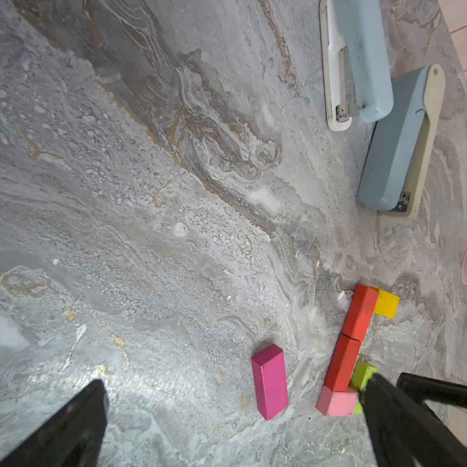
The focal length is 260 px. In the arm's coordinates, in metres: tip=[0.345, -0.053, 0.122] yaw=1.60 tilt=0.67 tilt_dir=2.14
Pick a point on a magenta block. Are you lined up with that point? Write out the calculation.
Magenta block: at (270, 375)
Spot straight below the gripper: (151, 297)
Offset right in the image ≈ 0.099 m
Offset up in the image ≈ -0.086 m
Image right, in the arm's axes = (cos(yaw), sin(yaw)) = (cos(1.60), sin(1.60)) = (-0.029, 1.000)
Image up, in the arm's axes = (-sin(yaw), cos(yaw)) = (-1.000, -0.029)
Move = offset right * image right + offset up * image up = 0.099 * (-0.029, 1.000) + (-0.086) * (-1.000, -0.029) = (0.083, 0.101) m
Goal = tip + move = (0.345, -0.053) + (0.083, 0.101) = (0.428, 0.048) m
Distance to move = sqrt(0.083^2 + 0.101^2) = 0.131 m
Lined up (within 0.02 m)? 0.131 >= 0.02, so no
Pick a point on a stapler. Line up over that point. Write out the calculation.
Stapler: at (404, 107)
Spot straight below the gripper: (151, 297)
Offset right in the image ≈ 0.251 m
Offset up in the image ≈ 0.148 m
Image right, in the arm's axes = (cos(yaw), sin(yaw)) = (cos(1.60), sin(1.60)) = (-0.029, 1.000)
Image up, in the arm's axes = (-sin(yaw), cos(yaw)) = (-1.000, -0.029)
Move = offset right * image right + offset up * image up = 0.251 * (-0.029, 1.000) + 0.148 * (-1.000, -0.029) = (-0.155, 0.247) m
Goal = tip + move = (0.345, -0.053) + (-0.155, 0.247) = (0.190, 0.194) m
Distance to move = sqrt((-0.155)^2 + 0.247^2) = 0.292 m
Lined up before the move (within 0.02 m)? 0.292 >= 0.02, so no
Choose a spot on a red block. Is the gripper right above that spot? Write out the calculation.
Red block: at (348, 346)
Spot straight below the gripper: (151, 297)
Offset right in the image ≈ 0.214 m
Offset up in the image ≈ -0.095 m
Image right, in the arm's axes = (cos(yaw), sin(yaw)) = (cos(1.60), sin(1.60)) = (-0.029, 1.000)
Image up, in the arm's axes = (-sin(yaw), cos(yaw)) = (-1.000, -0.029)
Move = offset right * image right + offset up * image up = 0.214 * (-0.029, 1.000) + (-0.095) * (-1.000, -0.029) = (0.089, 0.217) m
Goal = tip + move = (0.345, -0.053) + (0.089, 0.217) = (0.434, 0.164) m
Distance to move = sqrt(0.089^2 + 0.217^2) = 0.235 m
Lined up (within 0.02 m)? 0.235 >= 0.02, so no
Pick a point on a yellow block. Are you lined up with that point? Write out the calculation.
Yellow block: at (387, 305)
Spot straight below the gripper: (151, 297)
Offset right in the image ≈ 0.290 m
Offset up in the image ≈ -0.066 m
Image right, in the arm's axes = (cos(yaw), sin(yaw)) = (cos(1.60), sin(1.60)) = (-0.029, 1.000)
Image up, in the arm's axes = (-sin(yaw), cos(yaw)) = (-1.000, -0.029)
Move = offset right * image right + offset up * image up = 0.290 * (-0.029, 1.000) + (-0.066) * (-1.000, -0.029) = (0.058, 0.292) m
Goal = tip + move = (0.345, -0.053) + (0.058, 0.292) = (0.403, 0.239) m
Distance to move = sqrt(0.058^2 + 0.292^2) = 0.298 m
Lined up (within 0.02 m)? 0.298 >= 0.02, so no
